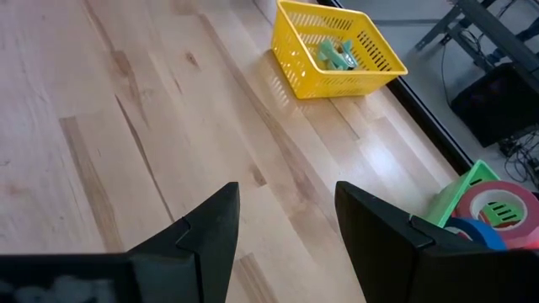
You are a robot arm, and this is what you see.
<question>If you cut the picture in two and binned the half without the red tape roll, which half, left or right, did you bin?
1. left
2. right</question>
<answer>1</answer>
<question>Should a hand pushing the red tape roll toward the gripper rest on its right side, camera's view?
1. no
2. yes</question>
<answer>2</answer>
